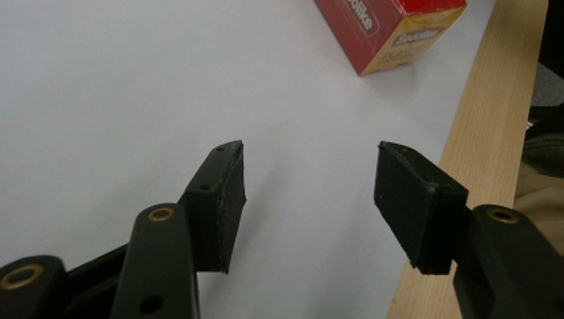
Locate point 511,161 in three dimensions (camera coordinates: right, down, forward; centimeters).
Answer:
(18.2, 0.1, 22.7)

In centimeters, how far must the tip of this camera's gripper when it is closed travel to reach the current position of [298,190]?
5.0

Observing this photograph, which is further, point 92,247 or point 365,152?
point 365,152

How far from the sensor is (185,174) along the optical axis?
0.148 m

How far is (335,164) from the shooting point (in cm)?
17.0

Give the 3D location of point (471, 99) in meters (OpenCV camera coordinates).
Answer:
(0.159, -0.051, 0.240)

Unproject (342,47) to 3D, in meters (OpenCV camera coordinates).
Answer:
(0.042, -0.079, 0.203)

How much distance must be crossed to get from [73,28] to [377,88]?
0.188m

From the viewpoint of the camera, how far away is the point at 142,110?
0.154 m

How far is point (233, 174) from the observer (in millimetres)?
90

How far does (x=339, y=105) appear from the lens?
0.608 feet

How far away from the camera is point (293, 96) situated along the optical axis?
0.588 feet

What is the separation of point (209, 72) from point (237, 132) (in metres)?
0.042

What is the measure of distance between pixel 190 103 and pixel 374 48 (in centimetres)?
11.6

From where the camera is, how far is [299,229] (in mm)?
152

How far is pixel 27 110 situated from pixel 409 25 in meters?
0.206

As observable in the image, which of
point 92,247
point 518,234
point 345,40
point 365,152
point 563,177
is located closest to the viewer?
point 518,234

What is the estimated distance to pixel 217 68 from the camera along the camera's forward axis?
17.4cm

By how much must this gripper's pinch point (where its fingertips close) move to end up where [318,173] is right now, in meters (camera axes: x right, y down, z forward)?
(0.011, 0.006, 0.054)

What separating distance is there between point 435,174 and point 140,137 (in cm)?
13.6

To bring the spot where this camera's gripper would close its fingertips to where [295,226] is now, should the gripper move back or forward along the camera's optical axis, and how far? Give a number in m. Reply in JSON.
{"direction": "forward", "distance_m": 0.041}

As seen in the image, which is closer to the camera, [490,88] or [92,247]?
[92,247]

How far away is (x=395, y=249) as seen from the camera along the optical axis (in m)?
0.161

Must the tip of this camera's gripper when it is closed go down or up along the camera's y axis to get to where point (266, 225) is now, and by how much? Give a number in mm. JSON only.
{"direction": "down", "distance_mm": 32}

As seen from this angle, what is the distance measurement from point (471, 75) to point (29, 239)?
1.054ft

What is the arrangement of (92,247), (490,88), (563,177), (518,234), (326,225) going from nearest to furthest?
(518,234)
(92,247)
(326,225)
(490,88)
(563,177)

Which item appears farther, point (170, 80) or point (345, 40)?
point (345, 40)
